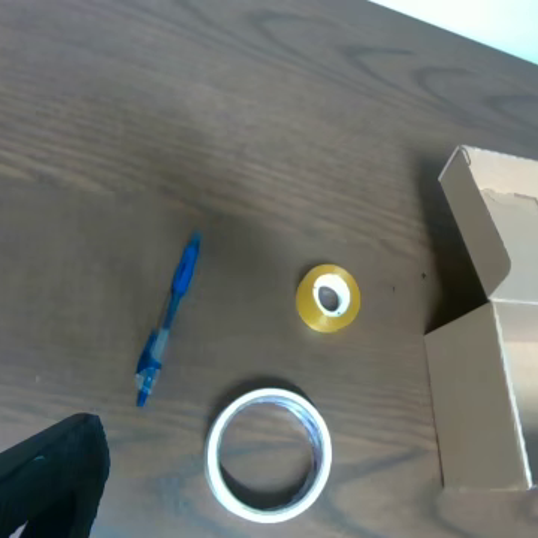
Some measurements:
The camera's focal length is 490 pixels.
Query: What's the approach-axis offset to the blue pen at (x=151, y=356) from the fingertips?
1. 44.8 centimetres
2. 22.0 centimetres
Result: 2
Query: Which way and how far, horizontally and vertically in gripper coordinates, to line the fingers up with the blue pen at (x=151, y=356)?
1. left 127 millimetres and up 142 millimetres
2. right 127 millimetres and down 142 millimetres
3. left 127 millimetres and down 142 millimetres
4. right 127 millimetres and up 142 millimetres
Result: 3
